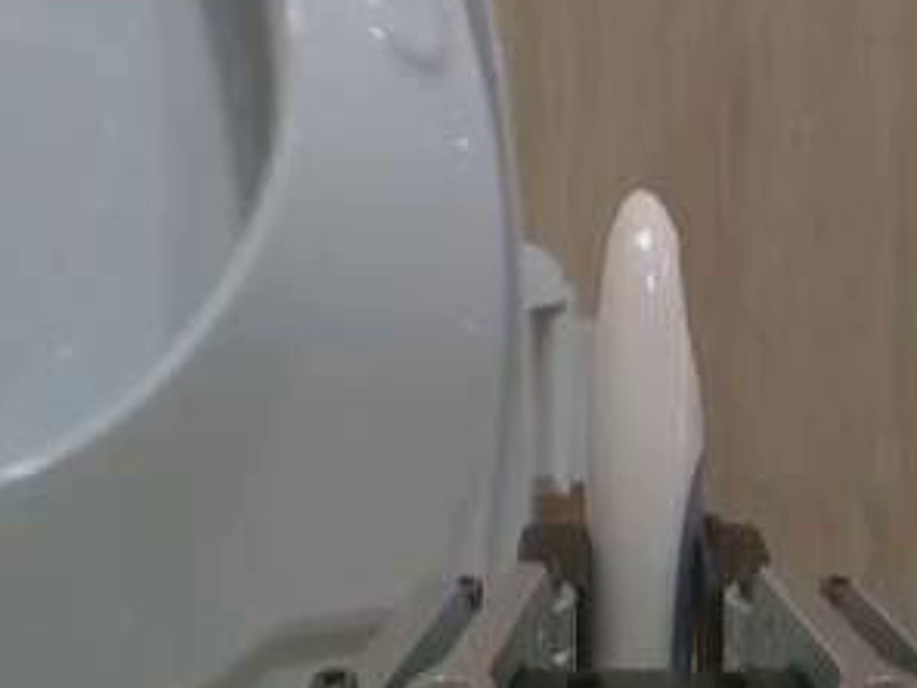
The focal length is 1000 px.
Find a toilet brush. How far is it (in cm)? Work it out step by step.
Location: (645, 413)
Opposite edges: (591, 429), (703, 432)
Size in the image = √((703 − 591)² + (432 − 429)²) = 112 px
True size ≈ 2.0 cm
Distance from the camera = focal length × true size / size in the image = 1000 × 2.0 / 112 = 17.9 cm
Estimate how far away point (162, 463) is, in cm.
26.2
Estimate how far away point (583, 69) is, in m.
0.789
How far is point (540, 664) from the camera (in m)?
0.142
